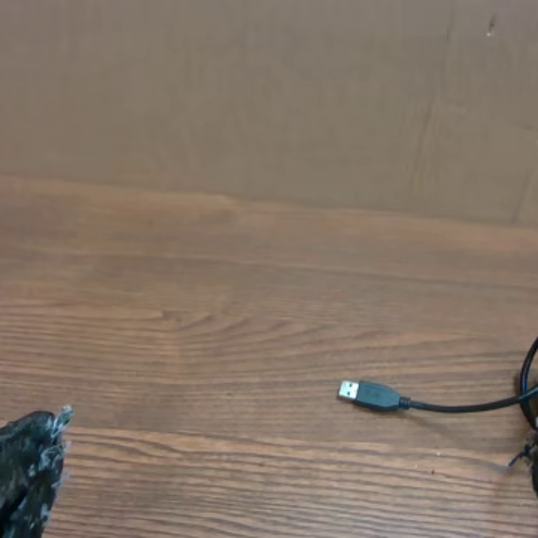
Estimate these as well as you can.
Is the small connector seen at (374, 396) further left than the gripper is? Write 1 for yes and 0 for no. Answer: 0
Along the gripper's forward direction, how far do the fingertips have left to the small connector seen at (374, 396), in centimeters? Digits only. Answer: 18.7
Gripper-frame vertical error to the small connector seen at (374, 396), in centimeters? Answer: 14.9 down
